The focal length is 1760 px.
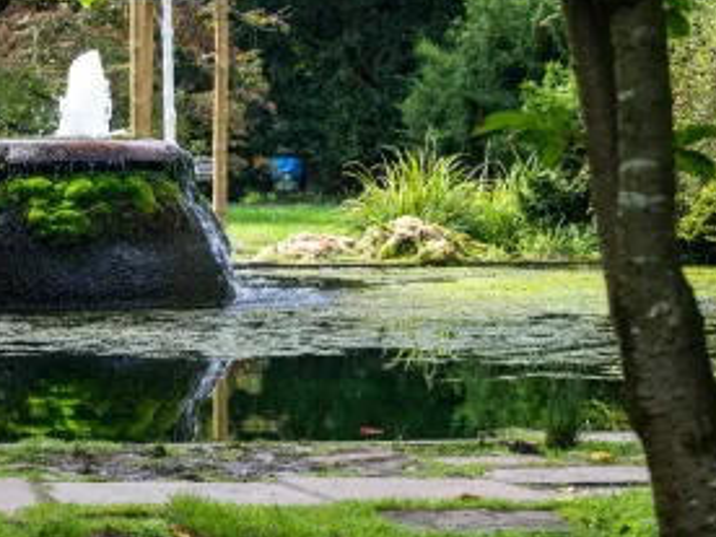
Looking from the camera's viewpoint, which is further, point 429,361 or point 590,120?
point 429,361

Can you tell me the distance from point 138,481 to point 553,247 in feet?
46.6

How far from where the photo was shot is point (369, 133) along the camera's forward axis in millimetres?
30701

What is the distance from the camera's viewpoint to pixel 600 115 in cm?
298

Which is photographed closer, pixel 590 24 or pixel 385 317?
pixel 590 24

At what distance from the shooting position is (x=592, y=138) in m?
3.01

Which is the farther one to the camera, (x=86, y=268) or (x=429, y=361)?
(x=86, y=268)

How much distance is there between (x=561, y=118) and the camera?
3.06m

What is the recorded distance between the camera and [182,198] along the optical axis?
12592 millimetres

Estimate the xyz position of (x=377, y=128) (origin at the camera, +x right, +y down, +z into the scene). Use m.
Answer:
(0.34, -2.44, 30.74)

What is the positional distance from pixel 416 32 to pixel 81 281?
19.0m

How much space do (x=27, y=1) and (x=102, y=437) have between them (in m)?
16.0

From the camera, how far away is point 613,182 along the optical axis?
9.81 ft

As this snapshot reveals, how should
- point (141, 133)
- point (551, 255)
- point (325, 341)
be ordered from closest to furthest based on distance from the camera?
1. point (325, 341)
2. point (141, 133)
3. point (551, 255)

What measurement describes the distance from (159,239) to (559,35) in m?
12.7

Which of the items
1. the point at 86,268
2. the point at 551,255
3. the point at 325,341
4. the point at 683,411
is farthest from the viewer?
the point at 551,255

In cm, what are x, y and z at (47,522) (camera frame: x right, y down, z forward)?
(-73, 60, 411)

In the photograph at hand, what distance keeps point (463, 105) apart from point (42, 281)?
1412 cm

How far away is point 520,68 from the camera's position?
2529 centimetres

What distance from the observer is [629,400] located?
2952 mm

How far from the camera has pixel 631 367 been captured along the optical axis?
9.59 feet

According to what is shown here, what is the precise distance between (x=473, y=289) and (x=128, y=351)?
5.19 meters

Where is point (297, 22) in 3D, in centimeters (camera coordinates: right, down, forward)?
(-107, -431, 3089)
